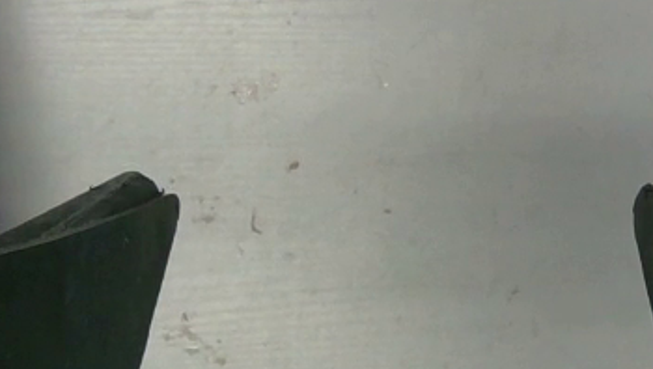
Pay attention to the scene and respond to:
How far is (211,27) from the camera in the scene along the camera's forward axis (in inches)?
13.01

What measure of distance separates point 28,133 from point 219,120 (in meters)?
0.077

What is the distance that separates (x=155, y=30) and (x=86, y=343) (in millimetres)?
231

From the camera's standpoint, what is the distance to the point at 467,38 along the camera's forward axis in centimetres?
32.5

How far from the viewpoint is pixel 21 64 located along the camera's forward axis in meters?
0.338

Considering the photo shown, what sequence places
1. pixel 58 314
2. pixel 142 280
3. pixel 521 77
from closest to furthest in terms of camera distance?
pixel 58 314 < pixel 142 280 < pixel 521 77

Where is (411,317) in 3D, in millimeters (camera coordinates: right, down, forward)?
(37, 55, 346)

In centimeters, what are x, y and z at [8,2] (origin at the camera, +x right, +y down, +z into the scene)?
(-12.7, -7.4, 33.4)

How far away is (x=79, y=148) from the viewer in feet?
1.123

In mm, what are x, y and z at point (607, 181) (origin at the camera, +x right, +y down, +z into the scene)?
(118, -1, 331)

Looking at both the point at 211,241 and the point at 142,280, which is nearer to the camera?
the point at 142,280

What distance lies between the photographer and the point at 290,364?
353mm

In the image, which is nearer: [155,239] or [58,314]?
[58,314]

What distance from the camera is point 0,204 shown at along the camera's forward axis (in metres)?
0.348

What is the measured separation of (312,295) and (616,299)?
128 mm

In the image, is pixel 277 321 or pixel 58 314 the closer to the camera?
pixel 58 314

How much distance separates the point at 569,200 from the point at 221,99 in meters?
0.150

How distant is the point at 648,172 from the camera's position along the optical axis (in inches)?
12.99

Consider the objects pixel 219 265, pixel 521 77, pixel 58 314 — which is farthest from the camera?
pixel 219 265

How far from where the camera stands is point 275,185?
0.340 metres

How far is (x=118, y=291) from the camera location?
0.431 feet

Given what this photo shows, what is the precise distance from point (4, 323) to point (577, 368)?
29.3cm

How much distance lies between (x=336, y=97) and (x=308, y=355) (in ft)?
0.356
